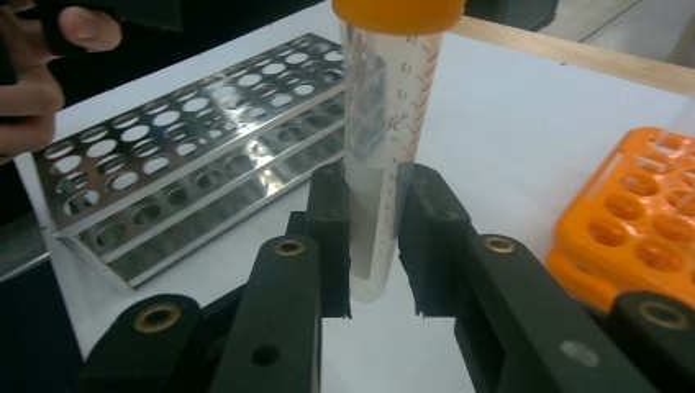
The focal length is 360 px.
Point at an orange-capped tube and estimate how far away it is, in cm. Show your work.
Pixel: (392, 17)
Opposite edges: (340, 17), (459, 17)
Span in the image = 459 − 340 = 119 px
True span ≈ 1.9 cm
Depth = focal length × true span / span in the image = 360 × 1.9 / 119 = 5.7 cm
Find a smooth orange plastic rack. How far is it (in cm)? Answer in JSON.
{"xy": [623, 249], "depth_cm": 17.3}
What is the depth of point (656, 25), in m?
1.816
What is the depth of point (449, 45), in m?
0.446
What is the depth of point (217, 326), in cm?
6.5
